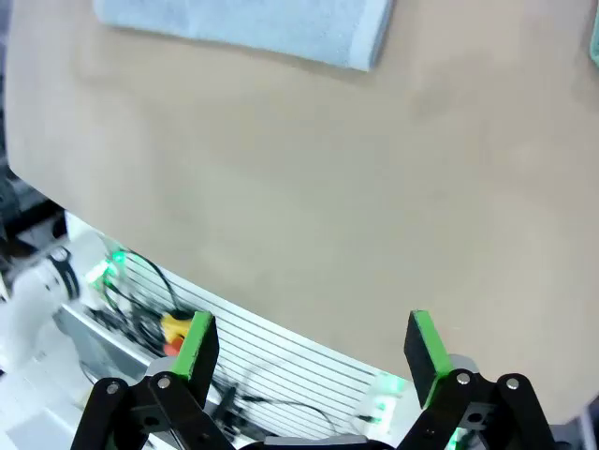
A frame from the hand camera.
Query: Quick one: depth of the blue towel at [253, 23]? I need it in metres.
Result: around 0.286 metres
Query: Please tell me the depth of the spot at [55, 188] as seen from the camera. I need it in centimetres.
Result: around 50.8 centimetres
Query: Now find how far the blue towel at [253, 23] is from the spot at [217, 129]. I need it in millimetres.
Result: around 120 millimetres
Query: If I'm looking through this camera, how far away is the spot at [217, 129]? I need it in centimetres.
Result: around 34.9 centimetres
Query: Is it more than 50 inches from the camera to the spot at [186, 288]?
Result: no
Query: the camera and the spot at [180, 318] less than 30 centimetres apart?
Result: no
